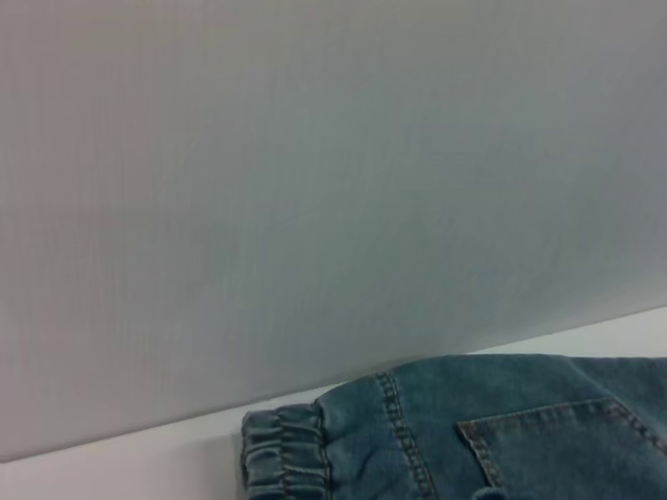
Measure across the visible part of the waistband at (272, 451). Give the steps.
Real span ~ 4.6 cm
Opposite edges: (241, 451), (324, 451)
Span in pixels = 324 - 241 = 83 px
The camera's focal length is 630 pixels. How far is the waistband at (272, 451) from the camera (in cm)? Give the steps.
Distance = focal length * real span / span in pixels = 630 * 4.6 / 83 = 34.9 cm
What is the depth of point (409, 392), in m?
0.39
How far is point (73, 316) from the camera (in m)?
0.29
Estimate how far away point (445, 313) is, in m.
0.40
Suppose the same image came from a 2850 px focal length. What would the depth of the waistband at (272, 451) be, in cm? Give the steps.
Distance = focal length * real span / span in pixels = 2850 * 4.6 / 83 = 158.0 cm
